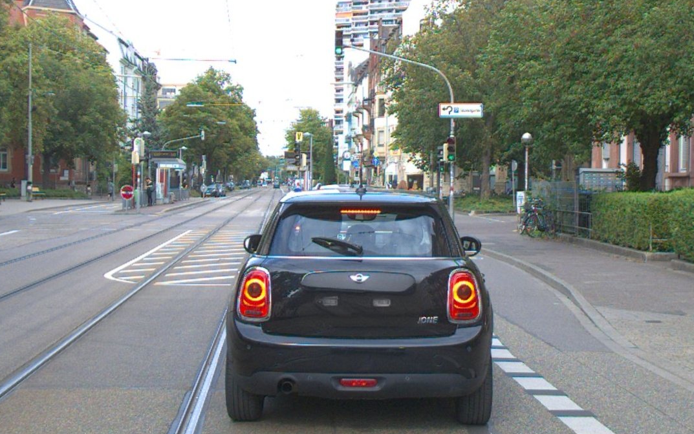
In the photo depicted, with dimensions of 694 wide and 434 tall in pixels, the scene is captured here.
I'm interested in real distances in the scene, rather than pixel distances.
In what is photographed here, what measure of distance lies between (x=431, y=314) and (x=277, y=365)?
0.96 meters

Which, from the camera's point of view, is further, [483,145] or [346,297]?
[483,145]

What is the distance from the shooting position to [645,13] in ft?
69.6

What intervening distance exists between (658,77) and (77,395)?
50.4 feet

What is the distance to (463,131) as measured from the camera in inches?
2261

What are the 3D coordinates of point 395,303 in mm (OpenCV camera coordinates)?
(290, 486, 6215)

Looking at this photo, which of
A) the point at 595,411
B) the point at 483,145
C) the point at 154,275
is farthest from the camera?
the point at 483,145

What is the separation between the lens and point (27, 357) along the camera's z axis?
9322mm

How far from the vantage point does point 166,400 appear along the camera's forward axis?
24.7 feet

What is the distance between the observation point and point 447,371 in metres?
6.16

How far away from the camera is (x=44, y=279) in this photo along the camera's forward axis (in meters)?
16.7

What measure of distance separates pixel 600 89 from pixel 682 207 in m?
4.44

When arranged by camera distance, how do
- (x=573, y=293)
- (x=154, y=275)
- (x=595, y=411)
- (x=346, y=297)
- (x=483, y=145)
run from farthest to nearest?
(x=483, y=145)
(x=154, y=275)
(x=573, y=293)
(x=595, y=411)
(x=346, y=297)

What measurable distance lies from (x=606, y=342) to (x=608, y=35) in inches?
459

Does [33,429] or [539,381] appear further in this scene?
[539,381]

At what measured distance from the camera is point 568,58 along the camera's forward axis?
21.4m

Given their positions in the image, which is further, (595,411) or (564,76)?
(564,76)

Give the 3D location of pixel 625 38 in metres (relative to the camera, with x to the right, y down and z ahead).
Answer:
(5.49, -3.35, 20.45)

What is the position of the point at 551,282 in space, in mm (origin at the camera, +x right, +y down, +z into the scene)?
(3284, 1009, 16758)

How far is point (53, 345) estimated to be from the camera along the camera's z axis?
10029 mm

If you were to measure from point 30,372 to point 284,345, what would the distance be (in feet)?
10.4

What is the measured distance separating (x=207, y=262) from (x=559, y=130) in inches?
305

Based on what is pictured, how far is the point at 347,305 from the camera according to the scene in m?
6.26
